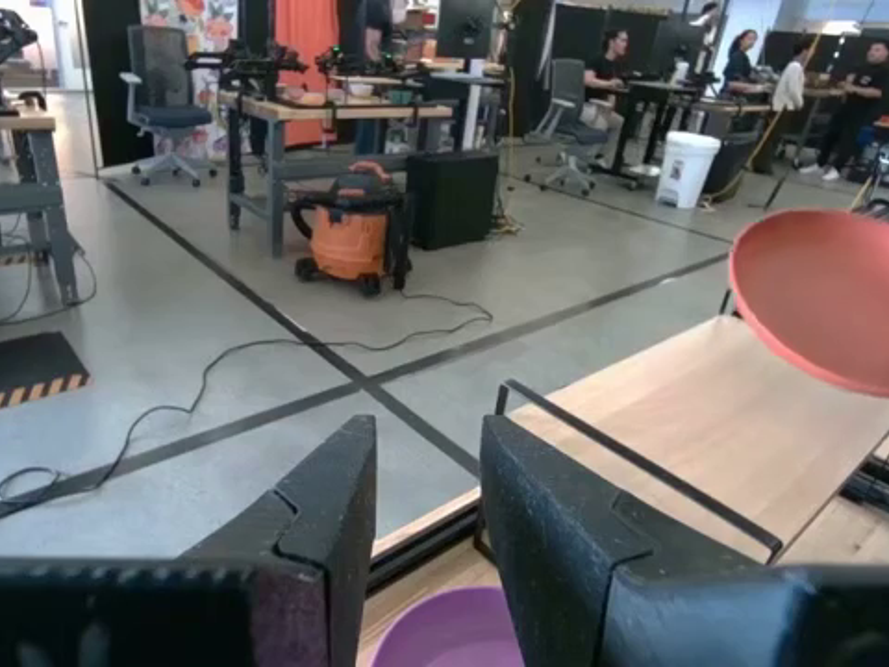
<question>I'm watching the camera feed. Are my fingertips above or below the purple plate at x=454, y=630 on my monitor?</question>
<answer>above</answer>
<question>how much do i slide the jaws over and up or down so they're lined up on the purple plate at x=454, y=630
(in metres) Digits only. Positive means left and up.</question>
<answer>[-0.044, -0.310]</answer>
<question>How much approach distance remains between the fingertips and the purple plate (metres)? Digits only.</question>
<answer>0.256</answer>
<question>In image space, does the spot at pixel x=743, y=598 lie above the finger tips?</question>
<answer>no</answer>
